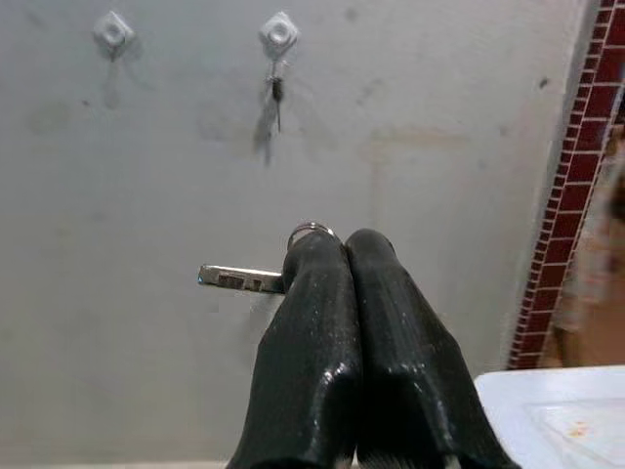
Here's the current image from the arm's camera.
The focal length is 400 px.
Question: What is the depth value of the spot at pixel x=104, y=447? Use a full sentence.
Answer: From where the picture was taken, the spot at pixel x=104, y=447 is about 82.6 centimeters away.

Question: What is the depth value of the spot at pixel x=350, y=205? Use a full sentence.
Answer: From where the picture was taken, the spot at pixel x=350, y=205 is about 67.4 centimeters away.

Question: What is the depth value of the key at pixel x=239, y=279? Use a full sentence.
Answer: From where the picture was taken, the key at pixel x=239, y=279 is about 10.7 centimeters away.

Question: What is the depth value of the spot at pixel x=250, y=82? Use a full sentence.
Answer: From where the picture was taken, the spot at pixel x=250, y=82 is about 59.4 centimeters away.

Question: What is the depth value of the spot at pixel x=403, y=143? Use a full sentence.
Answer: From where the picture was taken, the spot at pixel x=403, y=143 is about 64.1 centimeters away.

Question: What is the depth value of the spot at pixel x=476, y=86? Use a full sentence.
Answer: From where the picture was taken, the spot at pixel x=476, y=86 is about 59.6 centimeters away.

